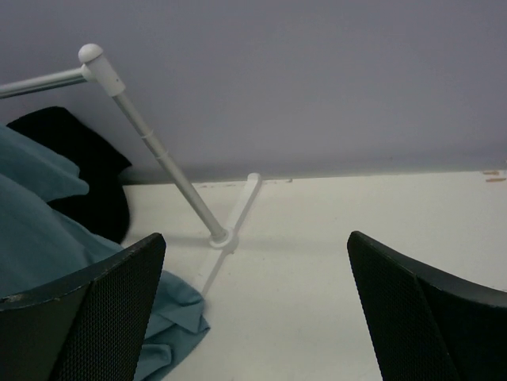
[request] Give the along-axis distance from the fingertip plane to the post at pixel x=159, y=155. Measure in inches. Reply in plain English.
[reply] In the gripper's forward direction, the gap from the tips to the post at pixel x=159, y=155 measures 10.9 inches.
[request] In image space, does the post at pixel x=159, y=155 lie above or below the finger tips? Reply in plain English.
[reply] In the picture, the post at pixel x=159, y=155 is above the finger tips.
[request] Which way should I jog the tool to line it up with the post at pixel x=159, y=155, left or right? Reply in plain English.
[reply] The post at pixel x=159, y=155 lies to the gripper's left.
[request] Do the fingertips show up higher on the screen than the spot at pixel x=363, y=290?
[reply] Yes.
